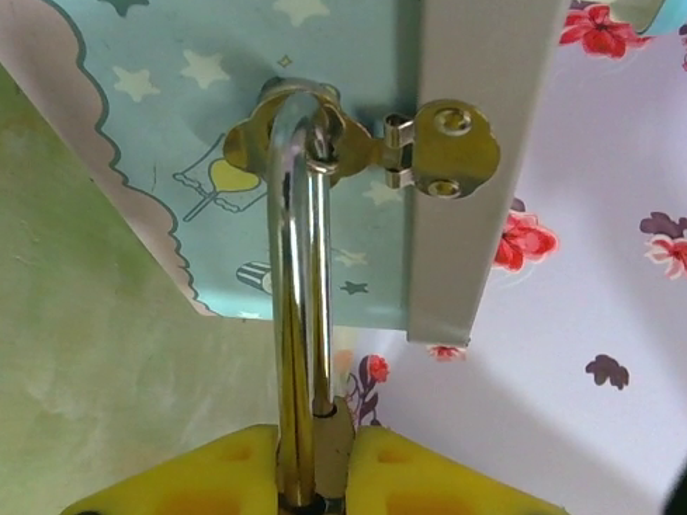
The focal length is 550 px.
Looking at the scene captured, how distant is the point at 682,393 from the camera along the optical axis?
0.586 m

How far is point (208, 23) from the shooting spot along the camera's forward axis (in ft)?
0.216

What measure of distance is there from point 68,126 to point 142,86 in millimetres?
19

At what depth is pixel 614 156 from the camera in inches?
24.99

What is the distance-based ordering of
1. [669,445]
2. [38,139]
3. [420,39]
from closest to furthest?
[420,39] < [38,139] < [669,445]

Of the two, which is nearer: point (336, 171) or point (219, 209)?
point (336, 171)

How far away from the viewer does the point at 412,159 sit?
0.082 meters

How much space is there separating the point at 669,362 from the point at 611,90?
0.307m

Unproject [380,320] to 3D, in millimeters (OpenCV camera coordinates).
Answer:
(9, 16, 144)

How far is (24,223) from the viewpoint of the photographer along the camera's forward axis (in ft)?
0.332

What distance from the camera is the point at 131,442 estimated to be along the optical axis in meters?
0.154

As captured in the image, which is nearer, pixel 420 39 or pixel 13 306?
pixel 420 39

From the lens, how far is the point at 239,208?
10.4 cm

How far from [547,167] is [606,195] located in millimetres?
70

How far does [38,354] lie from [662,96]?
27.73 inches

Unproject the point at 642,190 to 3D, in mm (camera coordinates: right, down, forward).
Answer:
(328, -74, 624)

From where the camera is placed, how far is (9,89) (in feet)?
0.305
